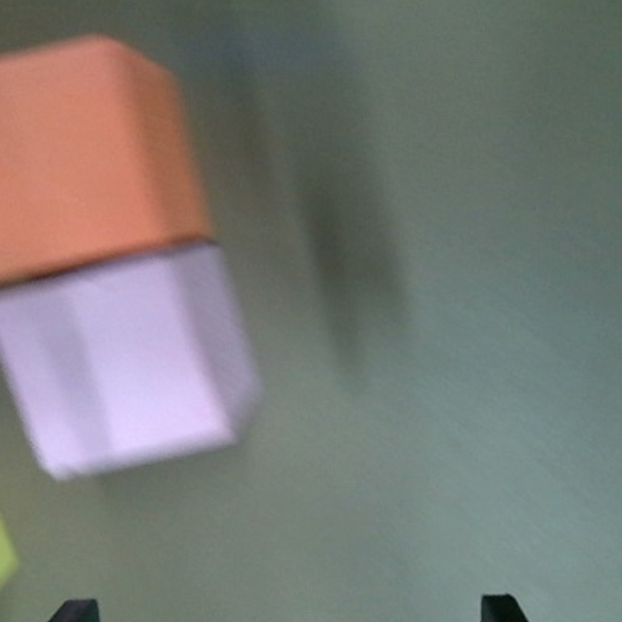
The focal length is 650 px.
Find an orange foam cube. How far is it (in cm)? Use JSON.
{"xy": [61, 141], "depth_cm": 18.9}
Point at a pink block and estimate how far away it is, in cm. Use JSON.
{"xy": [124, 356], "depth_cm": 20.6}
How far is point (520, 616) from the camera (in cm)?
13.5
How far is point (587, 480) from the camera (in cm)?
27.0
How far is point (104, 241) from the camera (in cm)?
19.6
